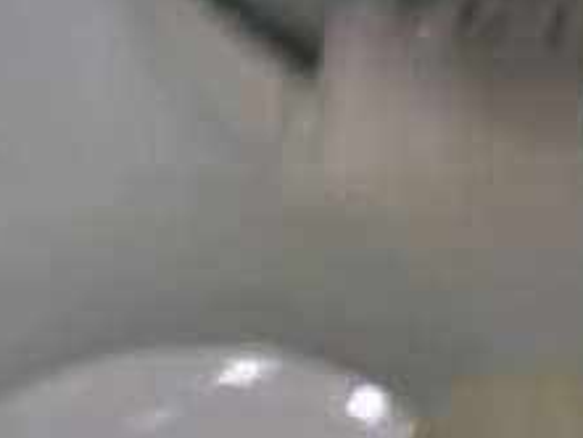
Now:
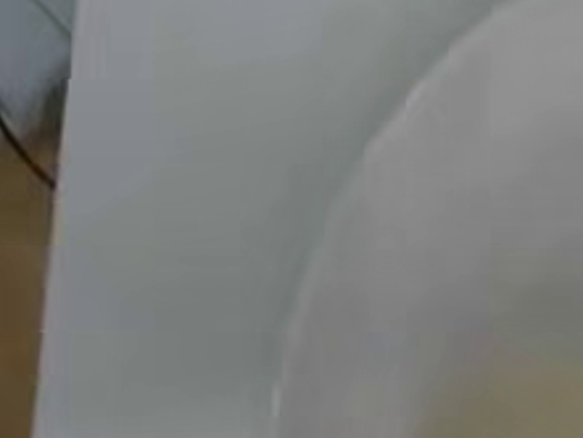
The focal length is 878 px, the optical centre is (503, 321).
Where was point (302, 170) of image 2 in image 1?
out of view
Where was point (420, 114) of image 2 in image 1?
out of view
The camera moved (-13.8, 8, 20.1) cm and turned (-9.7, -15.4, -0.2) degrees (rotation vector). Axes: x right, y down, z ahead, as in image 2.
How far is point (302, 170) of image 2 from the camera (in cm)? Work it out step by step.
Same point in image 1: out of view, so can't triangulate
Depth by eye ≈ 24.7 cm
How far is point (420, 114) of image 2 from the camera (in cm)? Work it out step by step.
Same point in image 1: out of view, so can't triangulate
Depth by eye ≈ 23.6 cm
